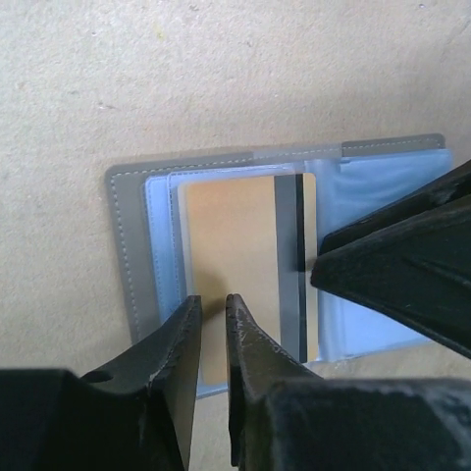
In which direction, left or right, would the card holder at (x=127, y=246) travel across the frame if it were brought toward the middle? Right
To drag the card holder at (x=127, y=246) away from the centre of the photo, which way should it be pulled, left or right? Left
